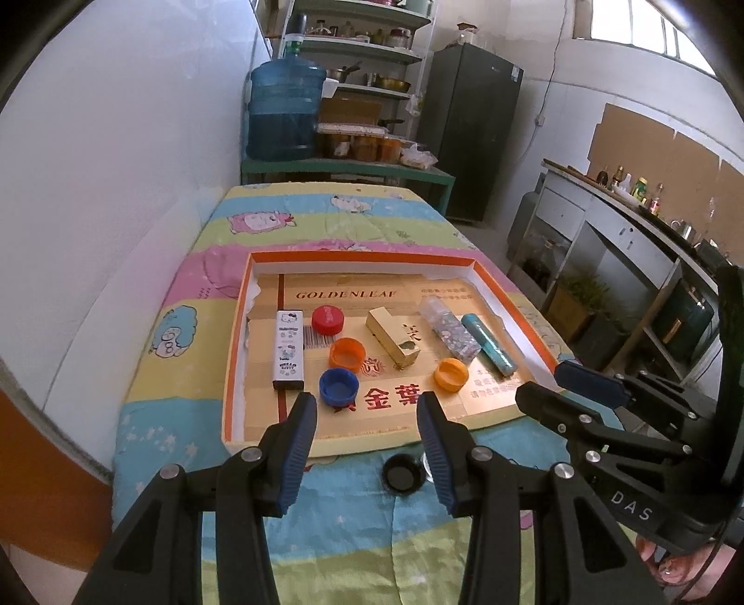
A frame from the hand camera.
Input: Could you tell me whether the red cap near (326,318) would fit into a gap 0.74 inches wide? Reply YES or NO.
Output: NO
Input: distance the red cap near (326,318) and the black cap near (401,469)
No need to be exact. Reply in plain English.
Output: About 6 inches.
